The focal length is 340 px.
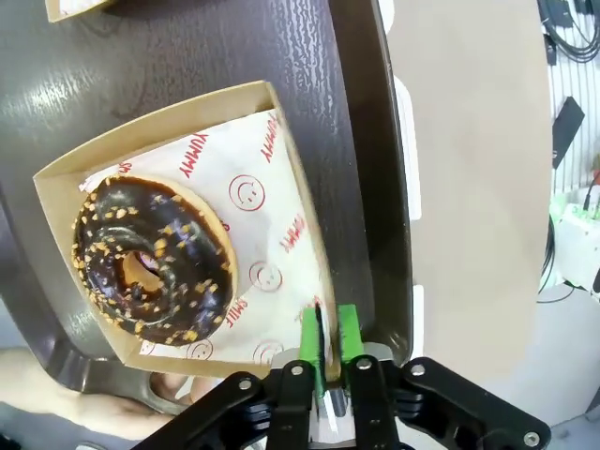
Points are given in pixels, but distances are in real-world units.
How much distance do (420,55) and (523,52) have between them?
0.163 m

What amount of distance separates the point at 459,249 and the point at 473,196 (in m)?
0.079

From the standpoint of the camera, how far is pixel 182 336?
153 mm

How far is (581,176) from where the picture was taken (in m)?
0.566

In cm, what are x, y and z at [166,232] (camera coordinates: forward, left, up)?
(13.5, 5.6, -0.1)

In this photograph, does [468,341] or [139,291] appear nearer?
[139,291]

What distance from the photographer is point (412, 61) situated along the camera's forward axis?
1.132ft

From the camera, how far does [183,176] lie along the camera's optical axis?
156mm

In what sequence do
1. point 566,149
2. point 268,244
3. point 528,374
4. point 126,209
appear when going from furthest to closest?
point 528,374 > point 566,149 > point 268,244 > point 126,209

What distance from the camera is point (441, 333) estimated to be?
1.642 feet

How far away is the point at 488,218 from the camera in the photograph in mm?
429

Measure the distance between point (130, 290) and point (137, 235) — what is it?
0.033 metres

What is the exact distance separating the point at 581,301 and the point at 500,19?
119.3 centimetres

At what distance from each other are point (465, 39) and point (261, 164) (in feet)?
1.153

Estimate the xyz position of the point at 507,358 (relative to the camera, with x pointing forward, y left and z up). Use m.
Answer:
(0.548, -0.411, -0.253)

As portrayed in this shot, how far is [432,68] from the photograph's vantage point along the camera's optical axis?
0.349 meters

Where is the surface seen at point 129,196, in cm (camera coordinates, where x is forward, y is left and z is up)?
(13.7, 7.5, 1.5)

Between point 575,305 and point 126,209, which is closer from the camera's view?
point 126,209

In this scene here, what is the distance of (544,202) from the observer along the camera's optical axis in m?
0.426

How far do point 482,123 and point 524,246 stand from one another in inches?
8.43

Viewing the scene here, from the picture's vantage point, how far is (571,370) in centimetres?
118.9

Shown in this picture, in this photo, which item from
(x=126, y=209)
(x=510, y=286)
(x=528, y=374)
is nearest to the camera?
(x=126, y=209)

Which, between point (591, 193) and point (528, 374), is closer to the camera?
point (591, 193)
